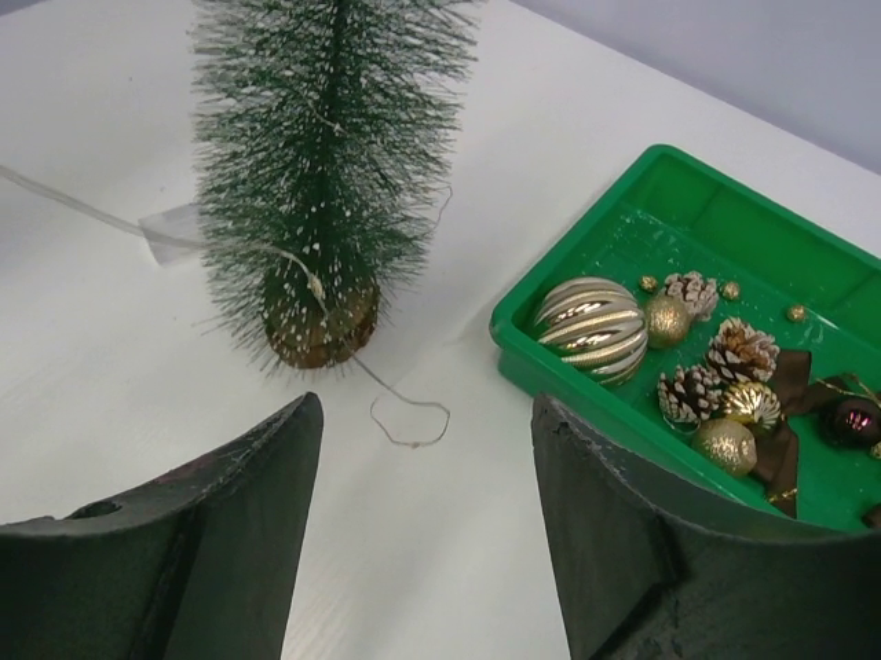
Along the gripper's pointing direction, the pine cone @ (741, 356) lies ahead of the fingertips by 13 centimeters.
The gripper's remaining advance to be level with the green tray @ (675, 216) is 29 centimeters.
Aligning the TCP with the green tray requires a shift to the right.
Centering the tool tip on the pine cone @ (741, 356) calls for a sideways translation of 20 centimeters to the right.
